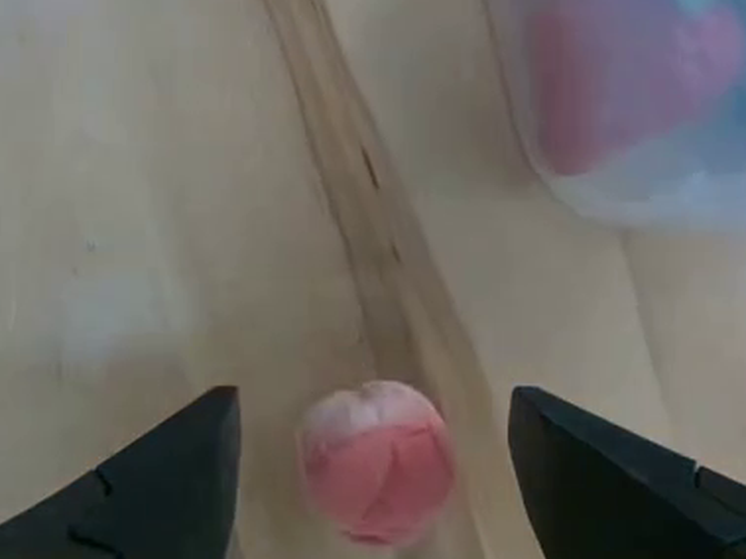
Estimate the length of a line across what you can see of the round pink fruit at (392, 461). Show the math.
True span ≈ 2.5 cm
Endpoints: (304, 479), (451, 450)
Span in pixels = √((451 − 304)² + (479 − 450)²) = 150 px
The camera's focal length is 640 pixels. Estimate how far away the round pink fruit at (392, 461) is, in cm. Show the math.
Distance = focal length × true span ÷ span in pixels = 640 × 2.5 ÷ 150 = 10.7 cm
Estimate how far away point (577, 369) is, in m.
0.128
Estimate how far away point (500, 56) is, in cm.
12.4
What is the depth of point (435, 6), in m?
0.124
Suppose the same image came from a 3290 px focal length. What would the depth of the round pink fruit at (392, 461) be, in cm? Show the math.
Distance = focal length × true span ÷ span in pixels = 3290 × 2.5 ÷ 150 = 54.8 cm
